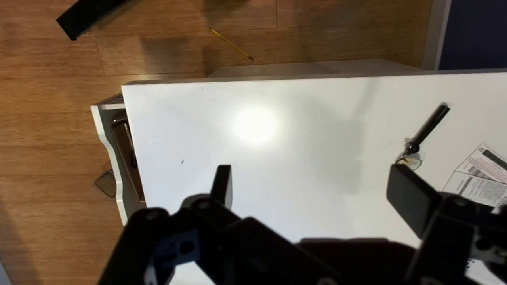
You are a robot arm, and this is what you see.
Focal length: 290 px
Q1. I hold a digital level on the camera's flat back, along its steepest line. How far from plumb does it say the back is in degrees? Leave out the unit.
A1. 68

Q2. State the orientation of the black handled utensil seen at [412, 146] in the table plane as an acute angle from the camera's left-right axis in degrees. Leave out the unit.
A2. 60

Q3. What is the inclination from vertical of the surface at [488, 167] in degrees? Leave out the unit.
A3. 88

